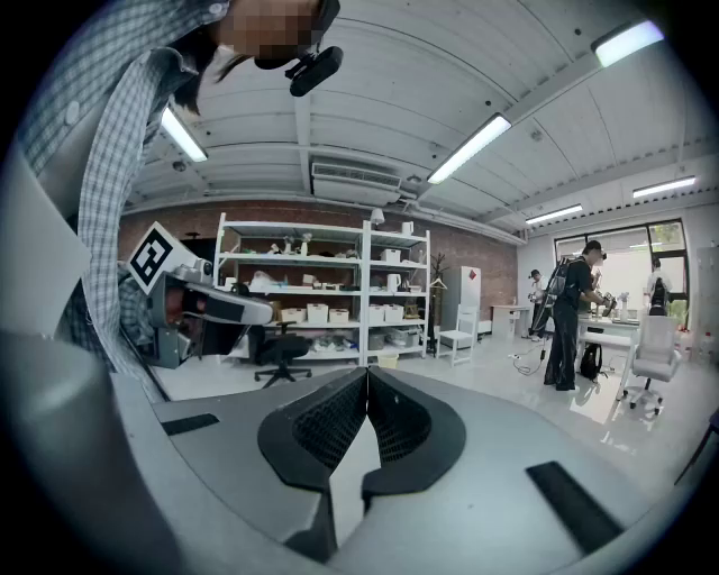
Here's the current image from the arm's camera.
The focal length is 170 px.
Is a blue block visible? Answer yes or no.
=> no
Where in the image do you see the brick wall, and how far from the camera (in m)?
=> [461, 247], 3.52 m
